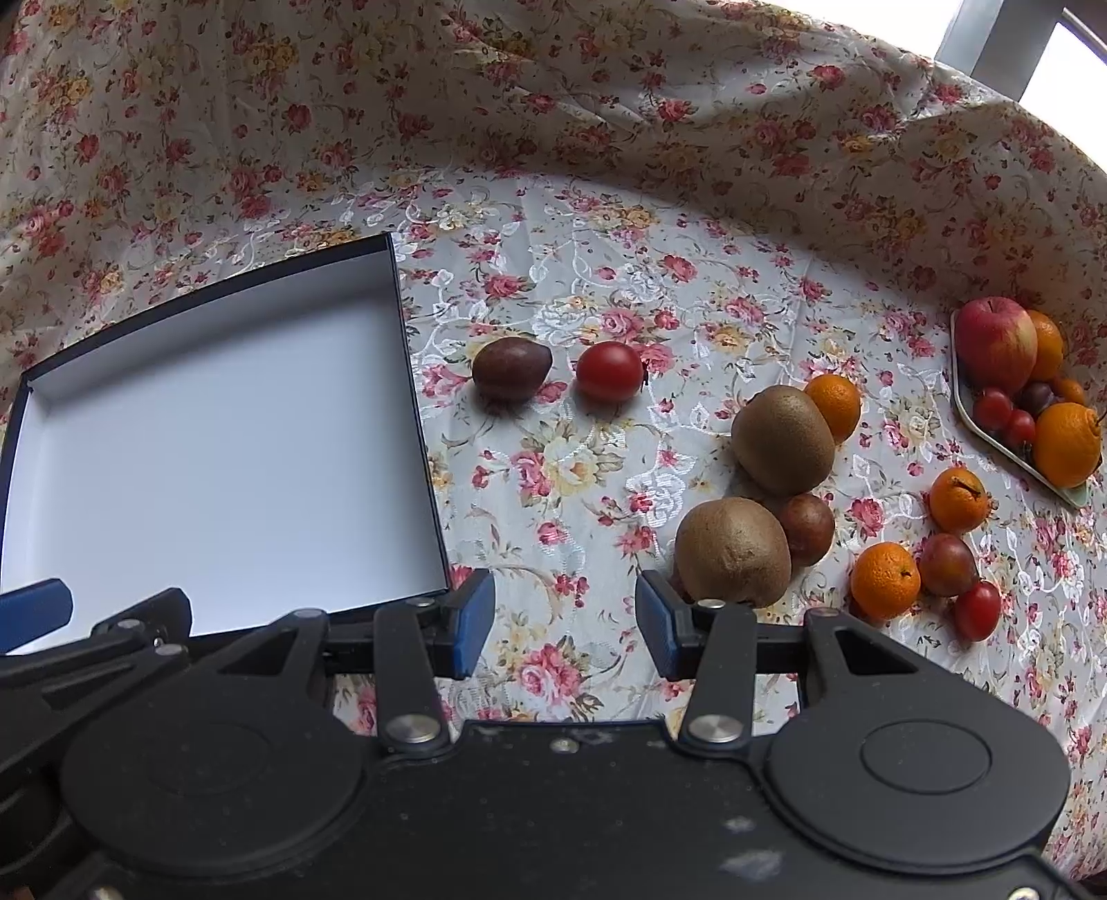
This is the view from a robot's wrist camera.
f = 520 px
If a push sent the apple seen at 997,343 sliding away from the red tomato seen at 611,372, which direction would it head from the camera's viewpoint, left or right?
Right.
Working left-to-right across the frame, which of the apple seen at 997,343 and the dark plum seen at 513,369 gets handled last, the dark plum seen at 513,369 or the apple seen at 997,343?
The apple.
